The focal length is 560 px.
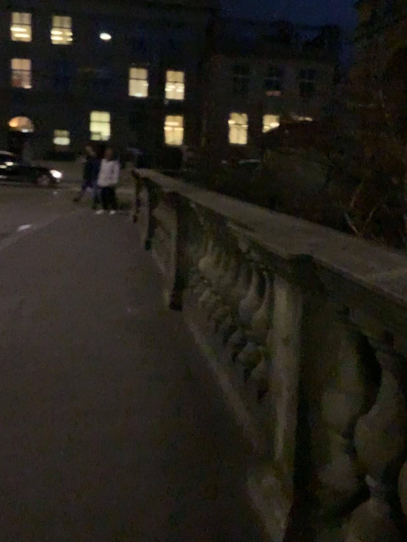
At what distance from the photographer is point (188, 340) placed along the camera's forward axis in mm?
4068

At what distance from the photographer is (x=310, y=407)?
6.13 feet

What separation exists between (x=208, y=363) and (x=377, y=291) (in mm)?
2312

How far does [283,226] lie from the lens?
2073mm

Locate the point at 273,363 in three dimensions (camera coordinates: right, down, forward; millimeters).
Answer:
(243, 321, 1943)

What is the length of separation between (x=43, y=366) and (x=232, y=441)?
1453 millimetres

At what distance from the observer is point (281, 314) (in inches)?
73.7

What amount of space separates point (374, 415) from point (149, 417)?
153 cm

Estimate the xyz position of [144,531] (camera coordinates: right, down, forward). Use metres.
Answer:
(-0.21, 0.92, 2.02)

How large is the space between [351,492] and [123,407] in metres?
1.47

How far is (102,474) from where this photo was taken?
2349mm

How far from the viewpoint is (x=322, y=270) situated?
1649 millimetres

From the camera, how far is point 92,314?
463 cm

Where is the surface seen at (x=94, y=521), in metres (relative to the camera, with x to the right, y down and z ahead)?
(-0.39, 0.90, 2.06)

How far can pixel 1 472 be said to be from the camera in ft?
7.74

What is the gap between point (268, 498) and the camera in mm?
2085

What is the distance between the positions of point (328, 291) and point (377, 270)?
0.33 m
